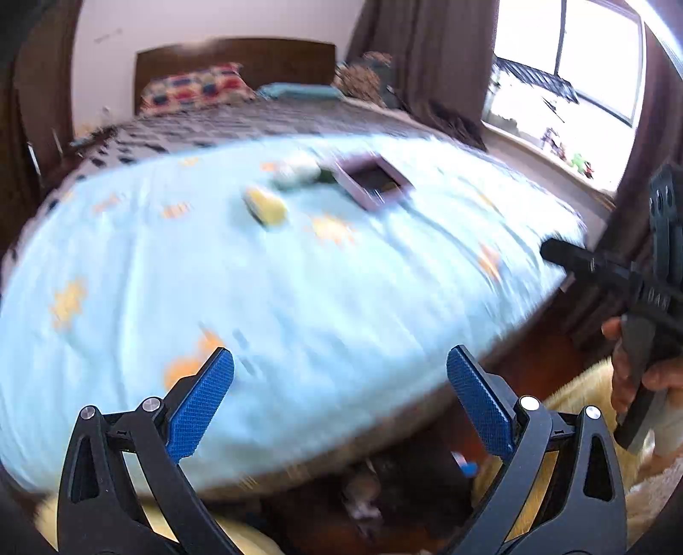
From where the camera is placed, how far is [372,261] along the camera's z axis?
240 millimetres

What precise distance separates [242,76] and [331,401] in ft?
6.316

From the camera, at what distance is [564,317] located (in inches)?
36.39

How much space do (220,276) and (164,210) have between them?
16.3cm

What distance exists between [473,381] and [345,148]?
0.547 meters

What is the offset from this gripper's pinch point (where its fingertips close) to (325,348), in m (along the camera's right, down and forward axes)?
(-0.011, 0.014, 0.040)

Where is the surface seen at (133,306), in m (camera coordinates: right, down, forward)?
(-0.166, 0.025, 0.160)

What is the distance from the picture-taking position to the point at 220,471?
0.380 ft

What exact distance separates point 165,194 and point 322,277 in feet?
0.917

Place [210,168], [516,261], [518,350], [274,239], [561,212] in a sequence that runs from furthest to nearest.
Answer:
1. [518,350]
2. [561,212]
3. [210,168]
4. [516,261]
5. [274,239]

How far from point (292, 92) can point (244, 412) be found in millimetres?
1693

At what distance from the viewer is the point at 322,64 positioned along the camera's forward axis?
1.515 metres

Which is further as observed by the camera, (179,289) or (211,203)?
(211,203)

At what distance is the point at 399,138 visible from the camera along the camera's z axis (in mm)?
753

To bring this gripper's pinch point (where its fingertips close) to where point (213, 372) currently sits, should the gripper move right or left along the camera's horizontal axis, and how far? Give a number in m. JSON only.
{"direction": "left", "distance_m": 0.053}

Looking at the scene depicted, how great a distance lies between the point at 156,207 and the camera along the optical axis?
27.4 cm

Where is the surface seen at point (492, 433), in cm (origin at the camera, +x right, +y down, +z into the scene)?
(4.8, 5.0, 6.3)

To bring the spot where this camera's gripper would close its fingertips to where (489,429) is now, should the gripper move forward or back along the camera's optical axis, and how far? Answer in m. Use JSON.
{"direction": "back", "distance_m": 0.065}

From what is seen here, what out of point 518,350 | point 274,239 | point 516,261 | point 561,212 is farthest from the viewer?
point 518,350

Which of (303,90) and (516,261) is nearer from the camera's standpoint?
(516,261)

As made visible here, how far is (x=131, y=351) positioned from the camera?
13.3 centimetres

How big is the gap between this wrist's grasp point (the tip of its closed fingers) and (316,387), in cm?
4.5

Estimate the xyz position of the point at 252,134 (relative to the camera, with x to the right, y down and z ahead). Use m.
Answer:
(-0.233, -0.364, 0.581)

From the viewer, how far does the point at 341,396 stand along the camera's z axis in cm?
15.7

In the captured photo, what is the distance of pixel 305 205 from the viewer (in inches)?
12.15

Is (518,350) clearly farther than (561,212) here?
Yes

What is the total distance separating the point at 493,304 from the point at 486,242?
92 mm
